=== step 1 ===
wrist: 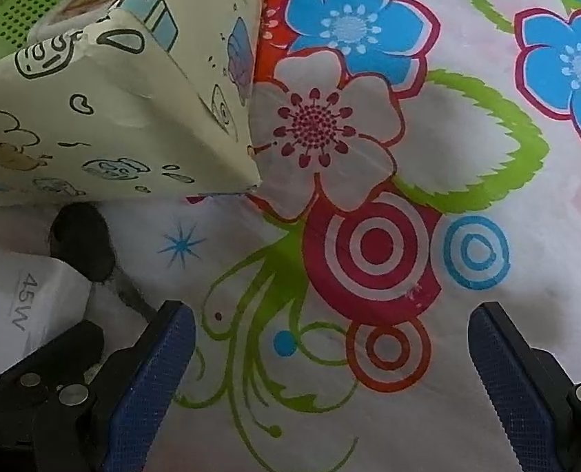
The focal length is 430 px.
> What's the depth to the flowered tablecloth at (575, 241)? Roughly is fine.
roughly 137 mm
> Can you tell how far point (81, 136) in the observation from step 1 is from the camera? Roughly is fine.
roughly 99 mm
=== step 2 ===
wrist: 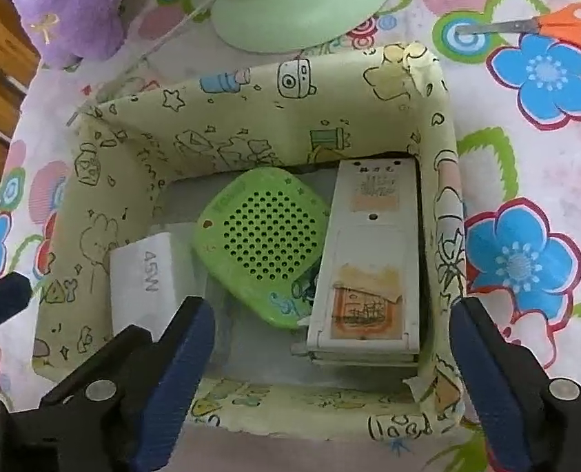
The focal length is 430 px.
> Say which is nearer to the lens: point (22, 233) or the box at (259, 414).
the box at (259, 414)
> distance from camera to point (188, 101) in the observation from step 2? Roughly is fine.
roughly 204 mm
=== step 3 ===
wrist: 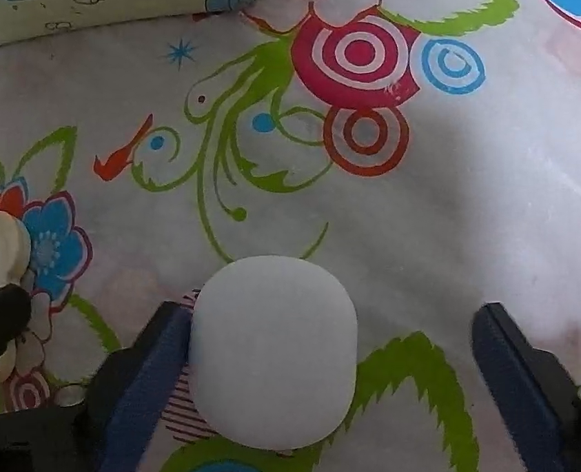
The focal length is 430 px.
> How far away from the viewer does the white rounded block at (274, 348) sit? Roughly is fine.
roughly 112 mm
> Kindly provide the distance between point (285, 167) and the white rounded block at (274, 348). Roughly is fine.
roughly 62 mm
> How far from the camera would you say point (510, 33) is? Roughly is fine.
roughly 148 mm
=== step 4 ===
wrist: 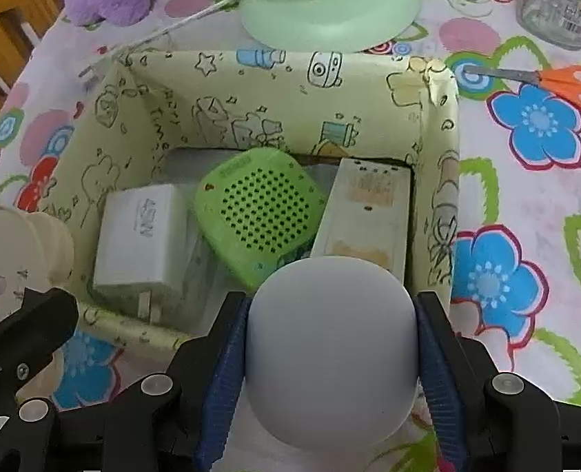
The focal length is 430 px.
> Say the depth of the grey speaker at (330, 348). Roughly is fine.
roughly 106 mm
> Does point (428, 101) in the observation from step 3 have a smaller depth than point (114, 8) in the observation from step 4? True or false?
true
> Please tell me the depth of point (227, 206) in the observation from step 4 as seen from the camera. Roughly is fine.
roughly 235 mm
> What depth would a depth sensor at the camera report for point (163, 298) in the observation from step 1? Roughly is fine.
roughly 161 mm
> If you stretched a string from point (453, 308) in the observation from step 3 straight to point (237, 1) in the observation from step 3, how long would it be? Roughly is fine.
roughly 142 mm
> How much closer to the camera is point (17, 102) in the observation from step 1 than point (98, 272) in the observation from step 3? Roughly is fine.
59 mm
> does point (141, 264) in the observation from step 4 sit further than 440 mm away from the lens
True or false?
false
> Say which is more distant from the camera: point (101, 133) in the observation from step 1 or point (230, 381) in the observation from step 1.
point (230, 381) in the observation from step 1
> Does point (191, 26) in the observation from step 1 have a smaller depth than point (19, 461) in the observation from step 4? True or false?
false
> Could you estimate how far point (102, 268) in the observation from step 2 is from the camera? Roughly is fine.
roughly 225 mm
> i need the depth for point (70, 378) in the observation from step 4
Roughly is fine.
roughly 252 mm
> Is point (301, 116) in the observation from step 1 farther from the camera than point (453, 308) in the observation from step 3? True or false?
true
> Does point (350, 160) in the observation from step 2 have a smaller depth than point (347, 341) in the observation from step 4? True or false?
false
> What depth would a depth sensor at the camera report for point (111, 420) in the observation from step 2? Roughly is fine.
roughly 75 mm
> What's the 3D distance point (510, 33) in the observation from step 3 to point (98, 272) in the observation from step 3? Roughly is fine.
roughly 190 mm
